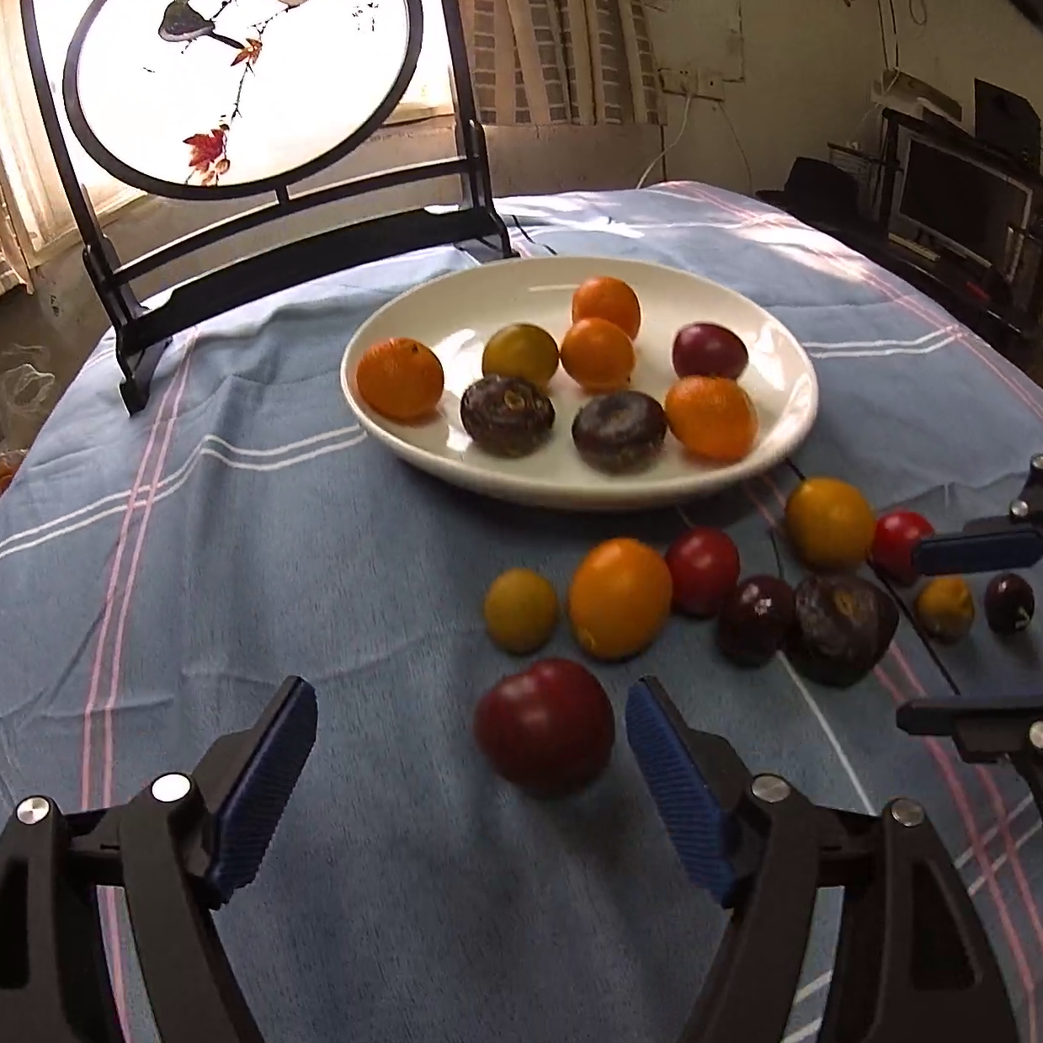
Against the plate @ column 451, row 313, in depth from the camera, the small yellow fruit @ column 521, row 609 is closer.
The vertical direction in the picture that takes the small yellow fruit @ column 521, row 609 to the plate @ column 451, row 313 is up.
